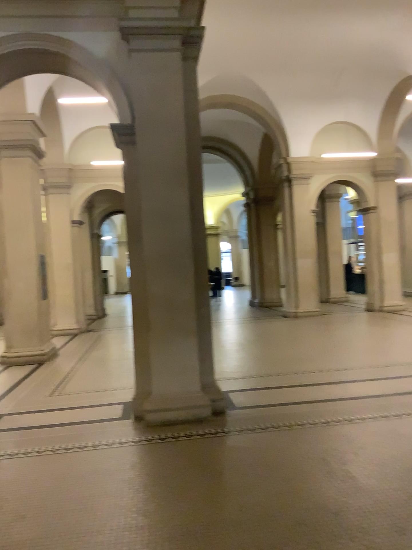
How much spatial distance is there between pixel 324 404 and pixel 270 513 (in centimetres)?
216

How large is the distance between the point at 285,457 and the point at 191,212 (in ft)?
8.33

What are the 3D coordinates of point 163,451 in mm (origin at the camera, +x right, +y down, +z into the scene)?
(-365, 1583, 3963)

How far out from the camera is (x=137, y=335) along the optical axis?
4930 millimetres

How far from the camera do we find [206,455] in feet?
12.5

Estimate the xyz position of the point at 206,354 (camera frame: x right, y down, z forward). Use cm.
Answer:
(1, 92, 493)

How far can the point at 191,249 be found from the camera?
4840mm

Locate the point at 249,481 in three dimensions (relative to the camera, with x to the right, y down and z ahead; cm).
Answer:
(32, 154, 332)

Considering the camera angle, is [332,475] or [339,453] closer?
[332,475]

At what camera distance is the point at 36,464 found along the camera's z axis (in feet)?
12.6

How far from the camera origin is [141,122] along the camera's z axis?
4.88m

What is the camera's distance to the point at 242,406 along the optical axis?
4.97 meters

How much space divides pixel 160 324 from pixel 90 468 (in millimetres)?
1630

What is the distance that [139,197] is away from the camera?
15.8 ft

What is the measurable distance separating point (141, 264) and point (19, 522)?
2.62 metres

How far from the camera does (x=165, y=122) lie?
4883 mm

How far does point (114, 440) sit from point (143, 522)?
1454 mm

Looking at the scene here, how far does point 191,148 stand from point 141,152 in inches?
20.8

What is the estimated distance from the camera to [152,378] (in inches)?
191
